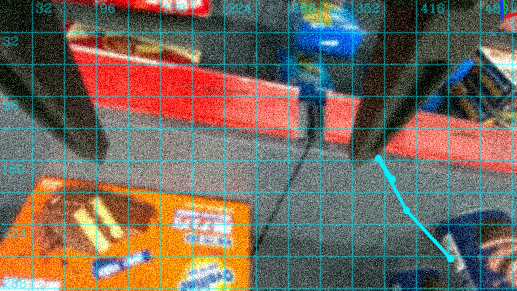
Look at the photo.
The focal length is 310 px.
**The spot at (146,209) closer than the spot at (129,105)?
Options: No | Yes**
No

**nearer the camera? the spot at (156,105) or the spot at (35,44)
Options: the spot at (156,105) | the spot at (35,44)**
the spot at (35,44)

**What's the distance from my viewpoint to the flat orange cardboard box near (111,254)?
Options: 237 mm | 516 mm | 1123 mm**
237 mm

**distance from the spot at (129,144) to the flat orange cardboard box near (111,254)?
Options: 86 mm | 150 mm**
86 mm

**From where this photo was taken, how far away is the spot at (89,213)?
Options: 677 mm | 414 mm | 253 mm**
253 mm

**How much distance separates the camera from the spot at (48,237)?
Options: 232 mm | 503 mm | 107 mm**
232 mm

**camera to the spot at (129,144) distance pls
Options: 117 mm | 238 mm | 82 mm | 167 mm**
238 mm

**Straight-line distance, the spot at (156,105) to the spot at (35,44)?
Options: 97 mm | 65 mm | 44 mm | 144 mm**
144 mm

